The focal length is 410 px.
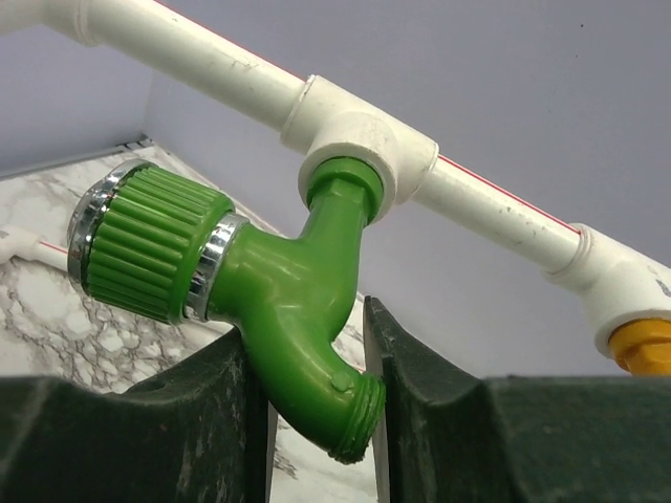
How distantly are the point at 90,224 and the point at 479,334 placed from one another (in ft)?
2.177

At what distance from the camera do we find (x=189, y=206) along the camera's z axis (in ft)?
0.316

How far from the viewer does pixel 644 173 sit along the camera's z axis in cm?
48.3

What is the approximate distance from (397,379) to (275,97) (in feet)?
0.410

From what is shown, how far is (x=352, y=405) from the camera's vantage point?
0.087 m

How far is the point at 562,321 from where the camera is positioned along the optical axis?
602 mm

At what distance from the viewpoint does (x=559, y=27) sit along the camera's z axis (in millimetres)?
461

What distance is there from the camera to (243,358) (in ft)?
0.310

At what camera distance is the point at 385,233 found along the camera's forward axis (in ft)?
2.211

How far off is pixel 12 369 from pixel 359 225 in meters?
0.435

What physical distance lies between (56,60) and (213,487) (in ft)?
2.323

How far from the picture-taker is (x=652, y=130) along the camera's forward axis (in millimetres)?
463

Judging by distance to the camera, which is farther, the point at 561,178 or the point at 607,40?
the point at 561,178

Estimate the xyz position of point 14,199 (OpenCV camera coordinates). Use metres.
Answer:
(-0.432, -0.073, 0.540)

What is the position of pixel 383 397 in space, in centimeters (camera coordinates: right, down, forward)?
(1.0, 3.1, 8.9)

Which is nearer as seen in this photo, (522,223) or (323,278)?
(323,278)

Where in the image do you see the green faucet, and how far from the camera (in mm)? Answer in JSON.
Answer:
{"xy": [294, 304], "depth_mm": 99}

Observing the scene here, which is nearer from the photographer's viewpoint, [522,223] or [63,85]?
[522,223]
